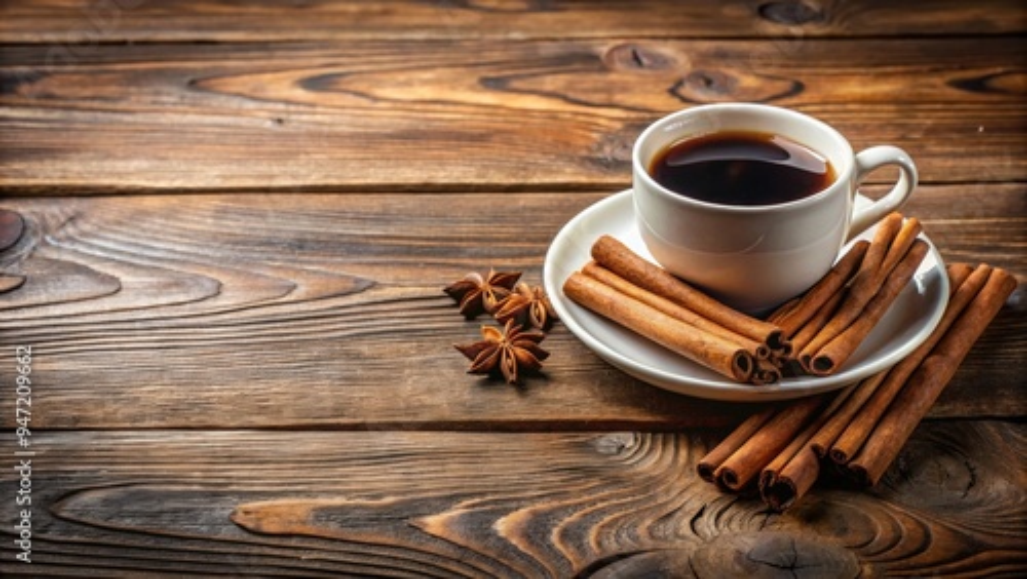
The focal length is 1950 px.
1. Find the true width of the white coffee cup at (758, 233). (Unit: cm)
10.1 centimetres
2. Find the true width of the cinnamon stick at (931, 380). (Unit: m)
0.012 metres
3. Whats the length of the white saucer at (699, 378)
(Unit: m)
0.138 metres
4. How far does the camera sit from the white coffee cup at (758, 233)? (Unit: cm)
70.0 centimetres
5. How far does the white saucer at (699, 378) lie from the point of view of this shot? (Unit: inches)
27.5 inches
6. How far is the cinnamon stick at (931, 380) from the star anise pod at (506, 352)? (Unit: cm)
15.7 centimetres
